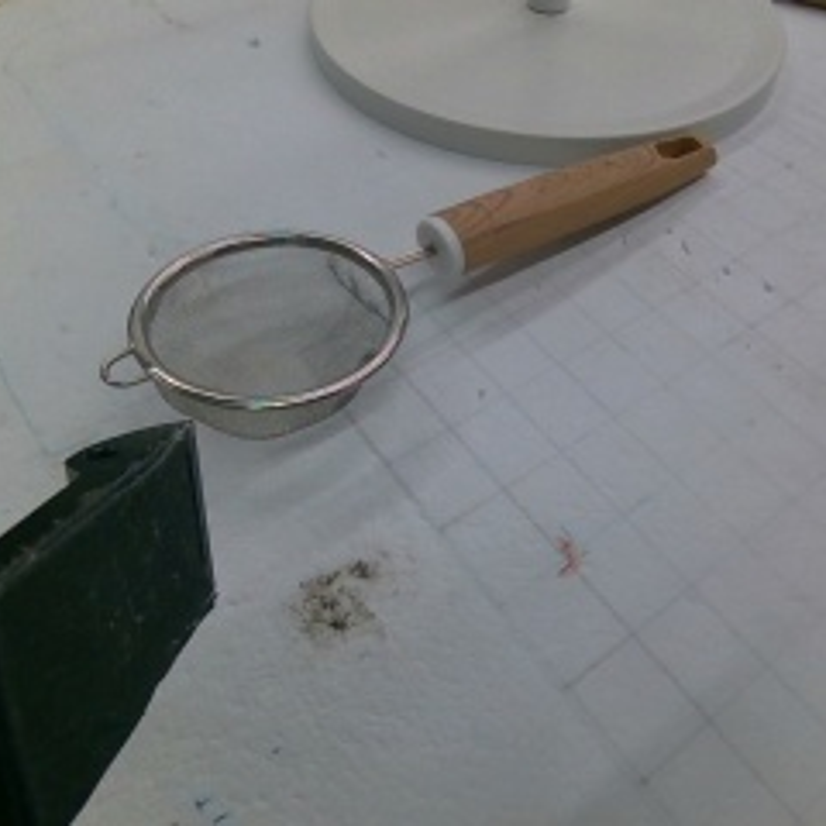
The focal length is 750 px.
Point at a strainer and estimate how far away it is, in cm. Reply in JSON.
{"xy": [266, 318], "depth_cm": 22.2}
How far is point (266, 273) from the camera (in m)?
0.23
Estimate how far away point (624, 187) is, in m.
0.25
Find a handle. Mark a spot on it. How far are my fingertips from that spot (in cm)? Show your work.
Where the fingertips would meet: pixel (553, 461), depth ≈ 11.4 cm
Handle: pixel (531, 215), depth ≈ 22.6 cm
Forward = object depth − fingertip depth = 22.6 − 11.4 = 11.2 cm
Right of the fingertips ≈ 0.3 cm
Down from the fingertips ≈ -6.7 cm
Straight-line distance = √(forward² + right² + down²) = √(11.2² + 0.3² + (-6.7)²) = 13.1 cm
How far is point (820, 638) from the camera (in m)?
0.17
